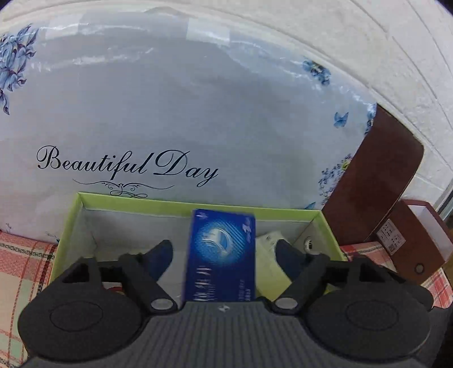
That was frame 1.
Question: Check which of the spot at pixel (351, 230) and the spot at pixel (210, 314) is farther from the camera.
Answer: The spot at pixel (351, 230).

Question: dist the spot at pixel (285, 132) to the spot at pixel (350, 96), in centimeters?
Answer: 7.9 cm.

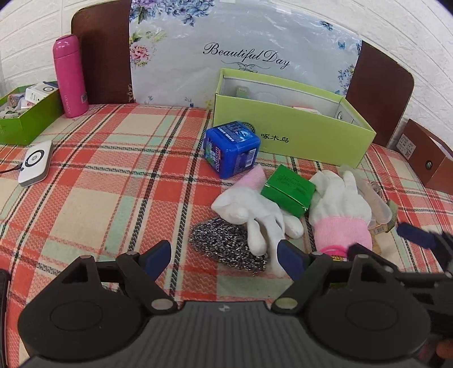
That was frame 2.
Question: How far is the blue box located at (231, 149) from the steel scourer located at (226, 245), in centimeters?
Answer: 11.9 cm.

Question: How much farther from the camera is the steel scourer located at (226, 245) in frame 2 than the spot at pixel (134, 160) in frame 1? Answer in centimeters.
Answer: 2.8 cm.

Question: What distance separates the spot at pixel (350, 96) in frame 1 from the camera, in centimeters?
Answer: 15.8 cm.

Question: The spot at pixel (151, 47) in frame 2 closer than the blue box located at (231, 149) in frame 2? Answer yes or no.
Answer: No.

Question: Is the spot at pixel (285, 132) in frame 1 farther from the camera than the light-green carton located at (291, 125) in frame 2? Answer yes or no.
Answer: No.

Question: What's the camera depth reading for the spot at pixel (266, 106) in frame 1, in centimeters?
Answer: 15.5 cm.

